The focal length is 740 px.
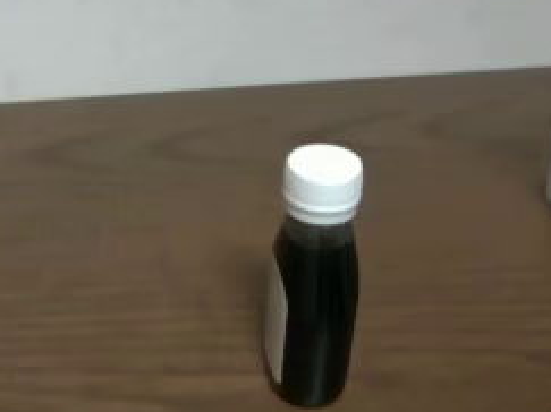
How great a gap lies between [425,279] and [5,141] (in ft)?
1.026

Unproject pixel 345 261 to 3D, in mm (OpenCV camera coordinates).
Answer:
(27, 22, 300)

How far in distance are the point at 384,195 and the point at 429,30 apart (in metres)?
0.217

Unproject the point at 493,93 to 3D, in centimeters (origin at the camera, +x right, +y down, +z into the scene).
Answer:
(17.5, -9.3, 63.5)

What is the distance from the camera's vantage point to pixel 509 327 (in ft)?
1.259

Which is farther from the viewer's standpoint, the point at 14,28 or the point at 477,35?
the point at 477,35

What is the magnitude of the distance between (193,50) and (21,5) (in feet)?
0.464

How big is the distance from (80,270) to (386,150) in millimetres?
244

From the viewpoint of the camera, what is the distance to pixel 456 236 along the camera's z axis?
0.451 meters

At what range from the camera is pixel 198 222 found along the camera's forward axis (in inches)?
17.59

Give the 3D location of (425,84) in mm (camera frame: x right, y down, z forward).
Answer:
(123, -103, 644)

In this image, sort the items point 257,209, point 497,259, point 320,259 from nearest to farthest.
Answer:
point 320,259 → point 497,259 → point 257,209

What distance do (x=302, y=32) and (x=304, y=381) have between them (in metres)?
0.366

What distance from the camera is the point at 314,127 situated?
0.567 meters

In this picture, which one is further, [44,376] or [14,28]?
[14,28]

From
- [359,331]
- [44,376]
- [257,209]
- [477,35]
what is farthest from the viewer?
[477,35]

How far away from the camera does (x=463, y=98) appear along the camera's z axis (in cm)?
62.3

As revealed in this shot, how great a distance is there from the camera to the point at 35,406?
0.316 meters

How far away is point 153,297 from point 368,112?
279 millimetres

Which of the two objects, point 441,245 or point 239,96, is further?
point 239,96

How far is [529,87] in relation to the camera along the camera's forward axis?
2.121 ft

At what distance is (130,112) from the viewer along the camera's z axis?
57.9cm

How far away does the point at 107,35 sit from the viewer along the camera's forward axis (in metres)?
0.574
